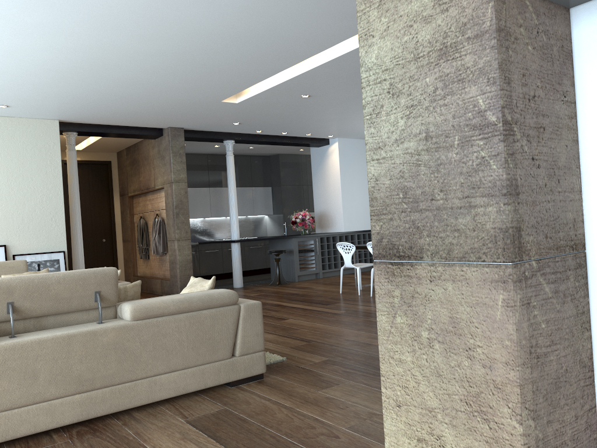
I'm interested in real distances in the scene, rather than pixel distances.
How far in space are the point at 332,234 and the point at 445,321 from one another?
377 inches

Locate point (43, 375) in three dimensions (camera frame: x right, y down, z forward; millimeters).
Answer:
(-1476, 875, 2992)

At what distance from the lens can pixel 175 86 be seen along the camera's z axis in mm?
6527

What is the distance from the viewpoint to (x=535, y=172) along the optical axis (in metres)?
1.42

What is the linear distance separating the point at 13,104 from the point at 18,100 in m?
0.28

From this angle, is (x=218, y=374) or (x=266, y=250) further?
(x=266, y=250)

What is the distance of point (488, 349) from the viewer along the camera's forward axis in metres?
1.40

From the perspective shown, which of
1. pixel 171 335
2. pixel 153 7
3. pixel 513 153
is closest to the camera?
pixel 513 153

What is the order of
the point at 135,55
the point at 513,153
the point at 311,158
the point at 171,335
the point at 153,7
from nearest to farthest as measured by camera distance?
the point at 513,153, the point at 171,335, the point at 153,7, the point at 135,55, the point at 311,158

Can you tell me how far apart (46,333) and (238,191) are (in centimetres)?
986

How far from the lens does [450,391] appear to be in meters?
1.51

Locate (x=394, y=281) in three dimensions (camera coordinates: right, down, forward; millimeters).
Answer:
(309, 185, 1666)

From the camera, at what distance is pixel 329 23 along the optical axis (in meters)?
4.82

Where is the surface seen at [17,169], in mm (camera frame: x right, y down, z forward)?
(-4112, -797, 7558)

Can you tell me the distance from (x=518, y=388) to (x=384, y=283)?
52cm

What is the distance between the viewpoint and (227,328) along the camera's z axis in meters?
3.71

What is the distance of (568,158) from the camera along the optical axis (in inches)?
60.4

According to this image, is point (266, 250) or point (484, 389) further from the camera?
point (266, 250)

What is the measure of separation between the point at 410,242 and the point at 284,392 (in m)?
2.28

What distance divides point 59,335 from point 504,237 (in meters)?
2.67

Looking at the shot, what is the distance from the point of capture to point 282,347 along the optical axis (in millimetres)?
4860

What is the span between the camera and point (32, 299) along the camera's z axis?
3.14 m

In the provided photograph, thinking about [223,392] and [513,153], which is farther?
[223,392]
